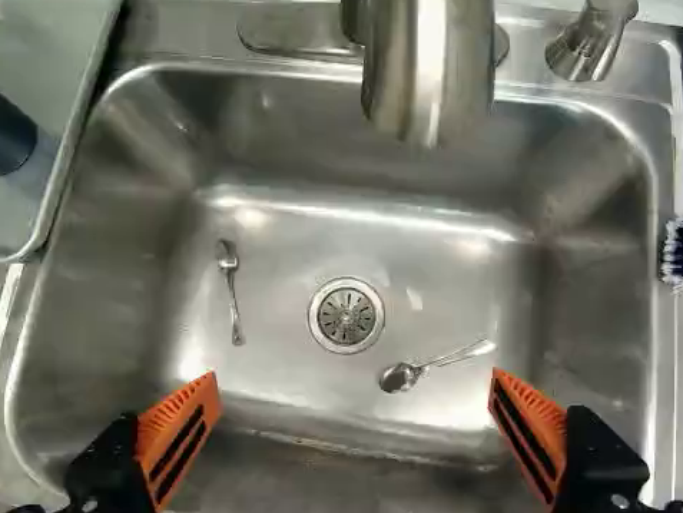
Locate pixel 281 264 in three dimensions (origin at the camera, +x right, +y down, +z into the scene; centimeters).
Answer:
(-9.1, 1.3, 52.6)

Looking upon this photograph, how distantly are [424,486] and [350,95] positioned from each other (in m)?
0.420

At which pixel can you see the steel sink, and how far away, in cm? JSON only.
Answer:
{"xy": [96, 303], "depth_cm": 36.7}

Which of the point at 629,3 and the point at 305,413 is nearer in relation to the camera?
the point at 629,3

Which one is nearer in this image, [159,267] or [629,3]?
[629,3]

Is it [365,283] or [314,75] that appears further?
[365,283]

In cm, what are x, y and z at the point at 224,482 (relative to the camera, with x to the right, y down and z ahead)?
(-11.3, 21.5, 30.5)

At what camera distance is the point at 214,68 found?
14.39 inches

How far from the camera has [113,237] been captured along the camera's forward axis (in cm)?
38.9

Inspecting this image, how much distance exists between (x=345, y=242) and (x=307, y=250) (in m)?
0.060

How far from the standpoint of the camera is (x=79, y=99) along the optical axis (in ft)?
1.095

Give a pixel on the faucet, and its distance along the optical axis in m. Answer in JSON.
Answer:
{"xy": [427, 43], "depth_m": 0.124}

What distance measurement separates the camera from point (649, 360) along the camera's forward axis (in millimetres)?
262

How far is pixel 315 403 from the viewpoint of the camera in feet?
1.533

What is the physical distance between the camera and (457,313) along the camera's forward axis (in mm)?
488

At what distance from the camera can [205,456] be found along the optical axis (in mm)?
354

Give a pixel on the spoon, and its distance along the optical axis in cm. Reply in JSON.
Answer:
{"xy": [437, 361], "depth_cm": 47.3}

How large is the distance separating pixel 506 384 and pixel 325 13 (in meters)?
0.367

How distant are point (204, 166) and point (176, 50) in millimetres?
144

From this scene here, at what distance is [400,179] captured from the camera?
0.467 m
